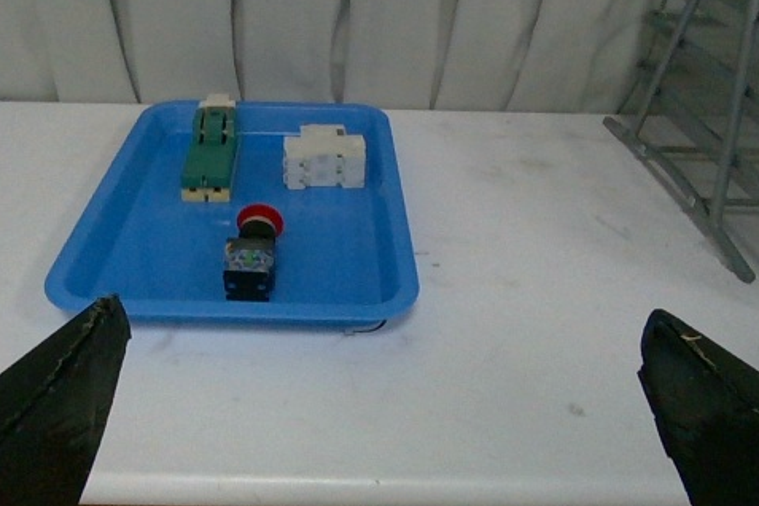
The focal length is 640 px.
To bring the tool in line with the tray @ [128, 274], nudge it left.
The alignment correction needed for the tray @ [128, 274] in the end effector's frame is 158 mm to the left and 255 mm down.
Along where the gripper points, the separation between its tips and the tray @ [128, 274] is 318 mm.
